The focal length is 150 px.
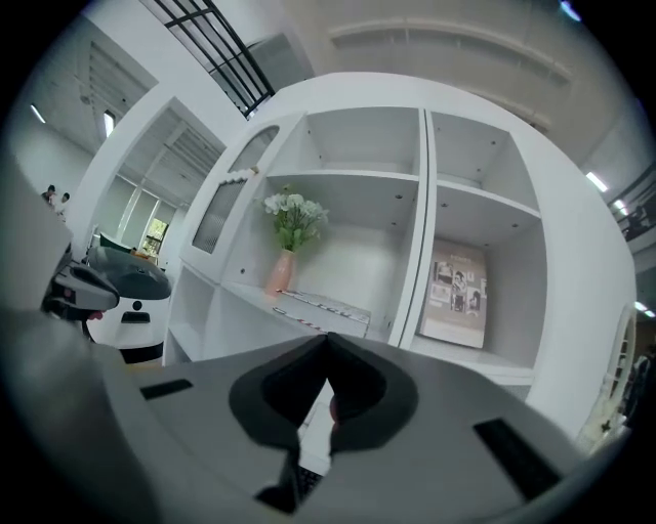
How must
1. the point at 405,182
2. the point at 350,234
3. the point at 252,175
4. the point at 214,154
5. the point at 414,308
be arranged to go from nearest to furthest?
1. the point at 414,308
2. the point at 405,182
3. the point at 252,175
4. the point at 350,234
5. the point at 214,154

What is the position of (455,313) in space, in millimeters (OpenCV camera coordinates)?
(303, 128, 293)

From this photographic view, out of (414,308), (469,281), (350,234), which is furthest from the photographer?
(350,234)

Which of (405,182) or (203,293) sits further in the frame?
(203,293)

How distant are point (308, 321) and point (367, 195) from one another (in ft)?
0.991

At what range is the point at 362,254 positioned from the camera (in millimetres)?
484

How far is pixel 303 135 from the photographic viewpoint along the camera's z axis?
18.34 inches

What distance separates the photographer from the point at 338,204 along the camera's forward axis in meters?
0.420

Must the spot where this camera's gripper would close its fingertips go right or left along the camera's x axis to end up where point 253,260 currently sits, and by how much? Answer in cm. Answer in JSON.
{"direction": "left", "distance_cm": 20.5}

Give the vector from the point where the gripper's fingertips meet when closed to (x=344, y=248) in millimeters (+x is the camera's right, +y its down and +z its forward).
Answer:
(65, -91, 401)

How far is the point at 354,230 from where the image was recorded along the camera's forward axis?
514 millimetres

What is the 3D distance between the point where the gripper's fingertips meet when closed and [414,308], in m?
0.165

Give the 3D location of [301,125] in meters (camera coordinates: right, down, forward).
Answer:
(-0.089, -0.473, 0.439)

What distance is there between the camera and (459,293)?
31.0 cm

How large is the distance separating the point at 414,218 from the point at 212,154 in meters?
2.237

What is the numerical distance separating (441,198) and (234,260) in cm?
49.3

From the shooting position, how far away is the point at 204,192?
3.386ft

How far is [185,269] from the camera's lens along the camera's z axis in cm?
43.8

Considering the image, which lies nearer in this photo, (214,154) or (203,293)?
(203,293)

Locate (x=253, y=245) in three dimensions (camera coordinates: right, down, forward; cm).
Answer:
(-20.6, -4.1, 40.9)

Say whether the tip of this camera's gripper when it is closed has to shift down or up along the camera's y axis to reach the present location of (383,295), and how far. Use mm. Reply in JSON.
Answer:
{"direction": "down", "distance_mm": 51}

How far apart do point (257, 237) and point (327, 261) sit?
0.756 ft

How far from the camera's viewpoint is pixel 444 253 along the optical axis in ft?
1.198

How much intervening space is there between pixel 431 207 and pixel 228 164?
0.682 meters

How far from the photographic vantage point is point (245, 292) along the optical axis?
0.328 m

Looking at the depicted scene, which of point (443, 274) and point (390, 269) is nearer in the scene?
point (443, 274)

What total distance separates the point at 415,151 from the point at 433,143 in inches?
5.69
